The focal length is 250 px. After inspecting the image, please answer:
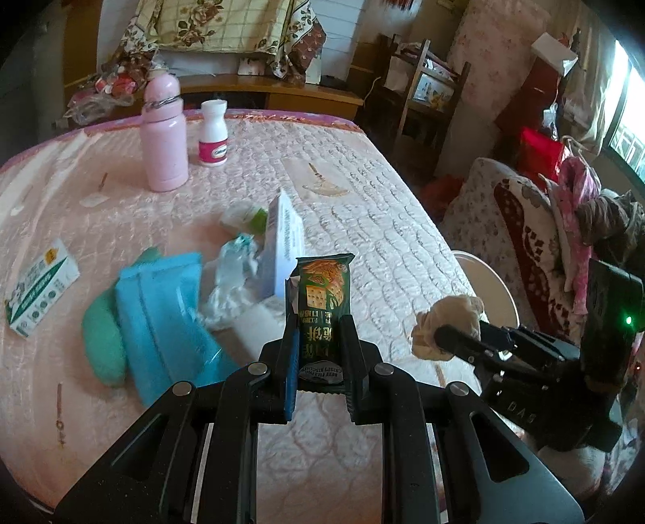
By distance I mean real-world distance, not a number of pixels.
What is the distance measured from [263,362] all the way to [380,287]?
21.5cm

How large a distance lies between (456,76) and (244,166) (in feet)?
4.96

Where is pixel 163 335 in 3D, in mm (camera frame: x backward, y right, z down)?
(-147, -111, 51)

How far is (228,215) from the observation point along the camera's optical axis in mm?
265

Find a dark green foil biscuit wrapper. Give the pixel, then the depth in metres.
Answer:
[323, 298], 0.109 metres

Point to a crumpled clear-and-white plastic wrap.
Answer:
(230, 282)

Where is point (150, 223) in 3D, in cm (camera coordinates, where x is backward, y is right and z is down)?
(-26.0, -21.5, -5.1)

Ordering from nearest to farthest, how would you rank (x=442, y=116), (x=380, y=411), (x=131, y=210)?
(x=380, y=411) < (x=131, y=210) < (x=442, y=116)

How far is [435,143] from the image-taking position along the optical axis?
4.318ft

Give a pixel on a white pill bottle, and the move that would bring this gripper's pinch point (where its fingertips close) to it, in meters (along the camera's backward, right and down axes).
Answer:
(214,133), offset (-0.192, -0.163, -0.236)

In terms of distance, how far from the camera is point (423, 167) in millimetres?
1388

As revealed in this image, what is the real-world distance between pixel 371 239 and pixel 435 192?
113.1cm

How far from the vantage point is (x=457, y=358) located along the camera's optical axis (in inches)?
9.16

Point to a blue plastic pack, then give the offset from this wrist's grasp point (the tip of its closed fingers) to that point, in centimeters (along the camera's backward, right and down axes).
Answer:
[161, 319], offset (-1.8, -11.2, 0.5)

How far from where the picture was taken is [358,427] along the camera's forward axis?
0.17 m

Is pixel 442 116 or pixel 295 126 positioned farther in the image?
pixel 442 116

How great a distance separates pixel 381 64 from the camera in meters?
1.23

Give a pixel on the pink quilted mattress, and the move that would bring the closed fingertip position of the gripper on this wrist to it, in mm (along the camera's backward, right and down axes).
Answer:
(363, 210), offset (-237, 67, -115)

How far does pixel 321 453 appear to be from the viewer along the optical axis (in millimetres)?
153

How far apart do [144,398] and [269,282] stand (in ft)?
0.46

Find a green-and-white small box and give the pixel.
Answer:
(38, 286)

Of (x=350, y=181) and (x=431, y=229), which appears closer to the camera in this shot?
(x=431, y=229)

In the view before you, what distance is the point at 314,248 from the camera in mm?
293
